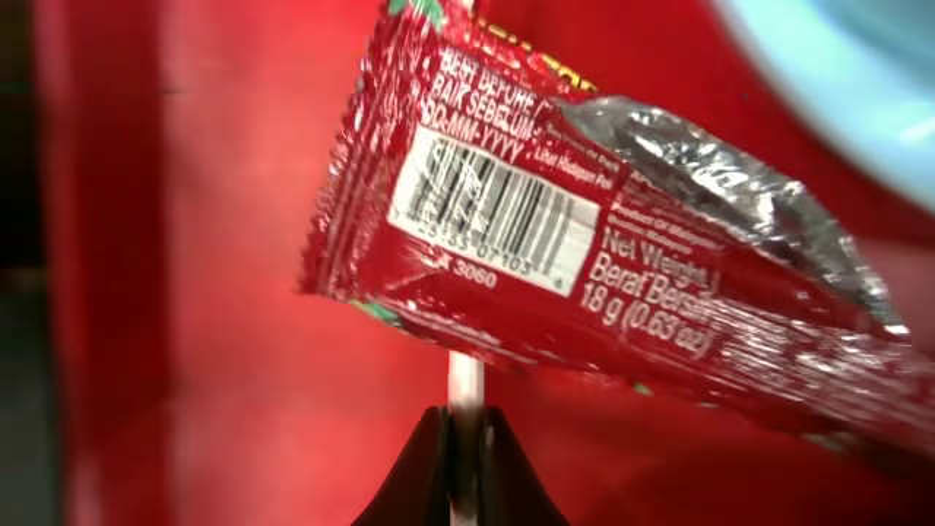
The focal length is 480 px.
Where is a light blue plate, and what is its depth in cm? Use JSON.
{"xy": [849, 70], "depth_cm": 9.2}
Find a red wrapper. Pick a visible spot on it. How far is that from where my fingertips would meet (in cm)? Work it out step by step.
Where the fingertips would meet: at (463, 432), depth ~ 9.5 cm
Red wrapper: at (547, 227), depth ~ 9.2 cm
Ahead = object depth - fingertip depth = 9.2 - 9.5 = -0.3 cm
Right of the fingertips ~ 1.6 cm
Down from the fingertips ~ -4.1 cm
Total distance = sqrt(ahead**2 + right**2 + down**2) = sqrt((-0.3)**2 + 1.6**2 + (-4.1)**2) = 4.4 cm
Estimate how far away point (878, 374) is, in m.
0.096
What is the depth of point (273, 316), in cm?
11.4
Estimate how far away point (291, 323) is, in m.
0.114
